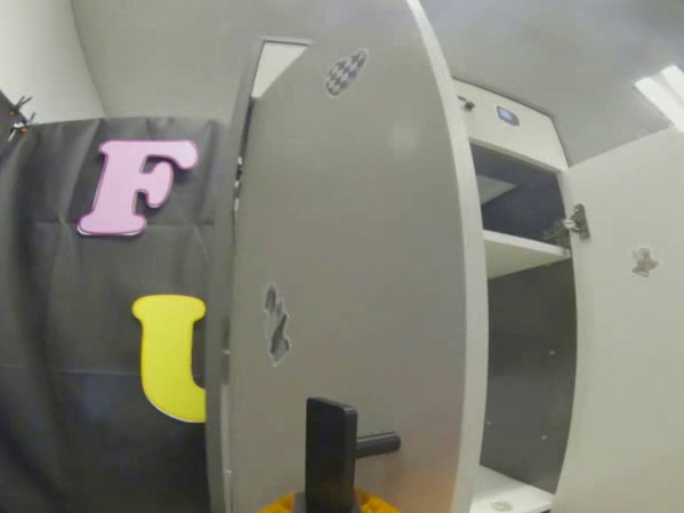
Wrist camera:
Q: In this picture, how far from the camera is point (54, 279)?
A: 45.9 cm.
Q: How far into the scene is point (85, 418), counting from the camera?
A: 41.6 cm.
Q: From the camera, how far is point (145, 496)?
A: 41.1 cm.
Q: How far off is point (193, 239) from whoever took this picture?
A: 57.5 cm.
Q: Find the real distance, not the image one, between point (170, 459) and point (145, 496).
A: 9.8 cm.
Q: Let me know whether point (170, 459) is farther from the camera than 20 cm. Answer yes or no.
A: Yes.
